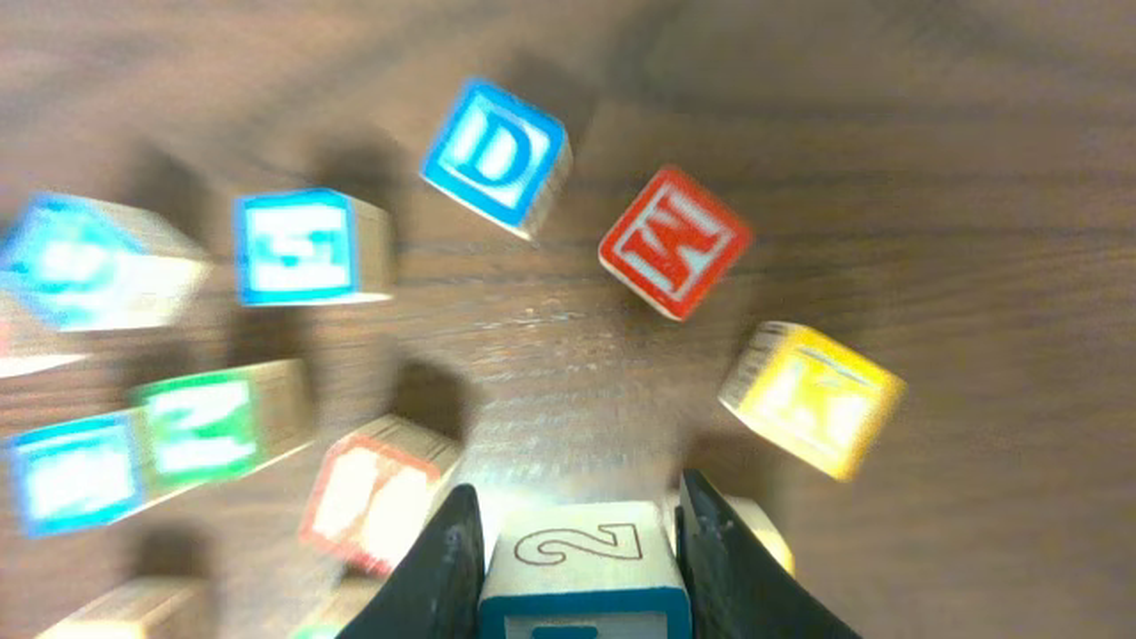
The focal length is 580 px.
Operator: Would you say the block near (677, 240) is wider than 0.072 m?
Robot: No
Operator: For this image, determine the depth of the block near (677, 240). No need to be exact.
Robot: 15 cm
